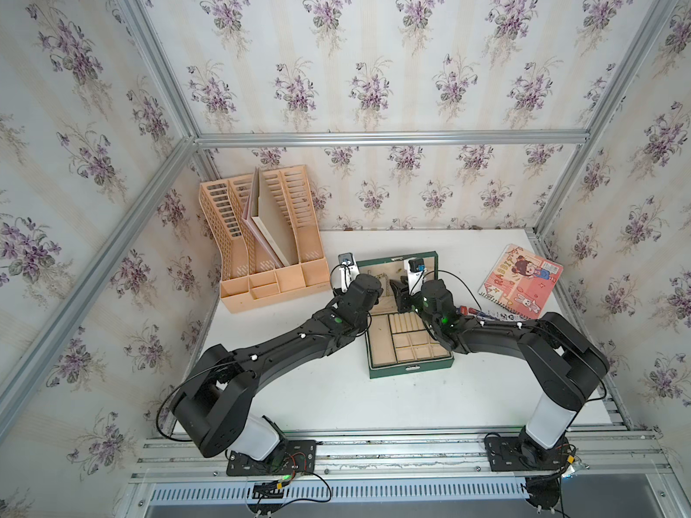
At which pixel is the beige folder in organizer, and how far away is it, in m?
(267, 212), 1.014 m
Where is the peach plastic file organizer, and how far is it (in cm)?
(260, 229), 87.7 cm
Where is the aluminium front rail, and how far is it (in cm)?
(427, 457), 76.0 cm
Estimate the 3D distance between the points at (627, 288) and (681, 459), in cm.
40.4
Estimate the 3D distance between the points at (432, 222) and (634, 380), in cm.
77.5
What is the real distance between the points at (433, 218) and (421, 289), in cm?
58.0
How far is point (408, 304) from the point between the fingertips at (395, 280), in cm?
10.8
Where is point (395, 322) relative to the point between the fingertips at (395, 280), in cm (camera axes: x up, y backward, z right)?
-12.3, -1.7, 0.0
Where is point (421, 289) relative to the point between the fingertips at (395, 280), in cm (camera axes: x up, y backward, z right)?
-0.9, 18.6, 4.9
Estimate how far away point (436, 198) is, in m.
1.178
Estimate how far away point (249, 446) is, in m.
0.564
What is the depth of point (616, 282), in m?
0.912
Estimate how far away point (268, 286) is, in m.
0.988
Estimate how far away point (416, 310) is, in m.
0.788
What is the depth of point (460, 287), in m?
0.816
